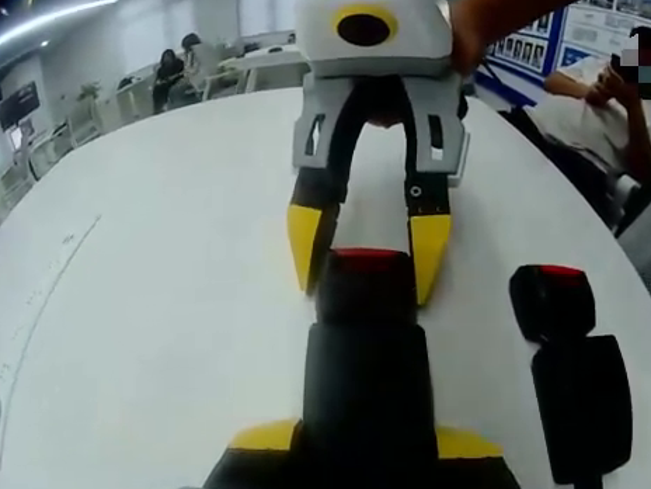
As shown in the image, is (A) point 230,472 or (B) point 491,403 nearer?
(A) point 230,472

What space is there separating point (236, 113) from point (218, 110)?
0.069m

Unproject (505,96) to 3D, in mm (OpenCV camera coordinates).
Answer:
(1528, -1403, 2070)

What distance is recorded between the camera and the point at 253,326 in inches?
6.18

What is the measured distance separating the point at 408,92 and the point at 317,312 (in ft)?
0.427

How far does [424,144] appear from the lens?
0.146 meters

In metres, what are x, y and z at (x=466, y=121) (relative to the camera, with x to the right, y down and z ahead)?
(0.215, -0.205, 0.409)

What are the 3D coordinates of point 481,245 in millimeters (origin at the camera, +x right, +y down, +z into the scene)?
(112, -2, 194)

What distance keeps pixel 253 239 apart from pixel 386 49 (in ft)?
0.497

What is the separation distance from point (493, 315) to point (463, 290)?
0.080ft

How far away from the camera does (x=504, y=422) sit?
10.4cm

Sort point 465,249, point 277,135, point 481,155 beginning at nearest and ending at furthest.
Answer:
point 465,249 < point 481,155 < point 277,135

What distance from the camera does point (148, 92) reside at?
305.4 cm

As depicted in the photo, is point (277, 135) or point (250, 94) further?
point (250, 94)

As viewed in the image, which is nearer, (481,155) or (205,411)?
(205,411)

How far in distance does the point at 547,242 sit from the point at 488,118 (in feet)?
1.119

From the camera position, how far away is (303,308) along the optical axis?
16.4 centimetres

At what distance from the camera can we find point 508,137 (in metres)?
0.372

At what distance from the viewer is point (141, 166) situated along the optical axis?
0.359 metres

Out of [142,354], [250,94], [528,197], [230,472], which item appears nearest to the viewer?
[230,472]

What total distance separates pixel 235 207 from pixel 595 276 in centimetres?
30.8

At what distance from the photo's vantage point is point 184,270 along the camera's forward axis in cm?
19.4

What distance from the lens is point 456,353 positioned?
0.135 meters
